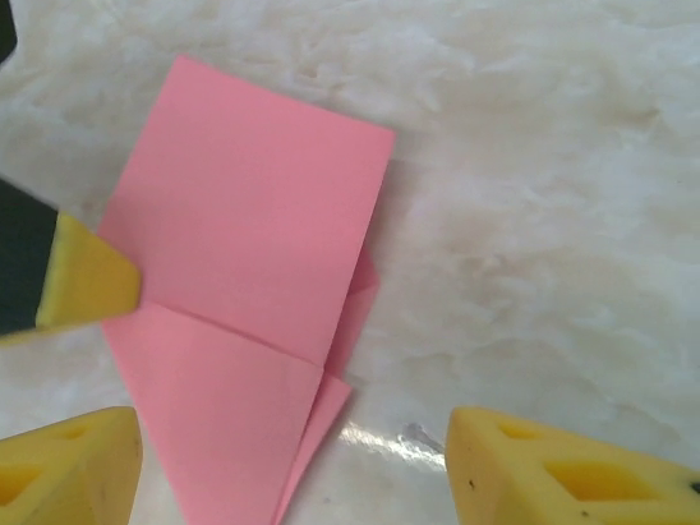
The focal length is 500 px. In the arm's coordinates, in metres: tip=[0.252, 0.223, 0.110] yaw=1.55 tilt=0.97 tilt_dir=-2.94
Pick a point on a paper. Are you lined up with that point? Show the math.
Paper: at (244, 198)
Where the gripper would land if lowered straight down: (380, 466)
Gap right in the picture ≈ -0.038 m
Gap up in the picture ≈ 0.094 m
Picture right, in the arm's axes = (cos(yaw), sin(yaw)) = (cos(1.55), sin(1.55)) = (0.021, 1.000)
Picture up, in the arm's axes = (-sin(yaw), cos(yaw)) = (-1.000, 0.021)
Move = gap right × picture right + gap up × picture up = -0.038 × (0.021, 1.000) + 0.094 × (-1.000, 0.021) = (-0.095, -0.036) m
Target = tip + move = (0.252, 0.223) + (-0.095, -0.036) = (0.157, 0.187) m
Length of the move = √((-0.095)² + (-0.036)²) = 0.102 m
Lined up (within 0.02 m)? 0.102 ≥ 0.02, so no
